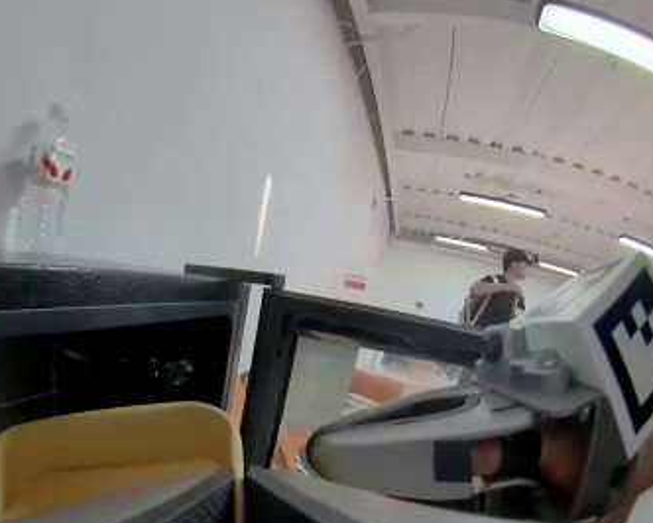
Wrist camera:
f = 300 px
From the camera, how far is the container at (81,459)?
3.8 inches
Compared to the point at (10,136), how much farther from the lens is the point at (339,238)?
85.8 inches
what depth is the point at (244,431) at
10.3 inches
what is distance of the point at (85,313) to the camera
4.6 inches
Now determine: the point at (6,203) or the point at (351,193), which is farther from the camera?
the point at (351,193)
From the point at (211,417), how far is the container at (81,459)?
3.2 inches
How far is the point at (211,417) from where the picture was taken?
4.8 inches
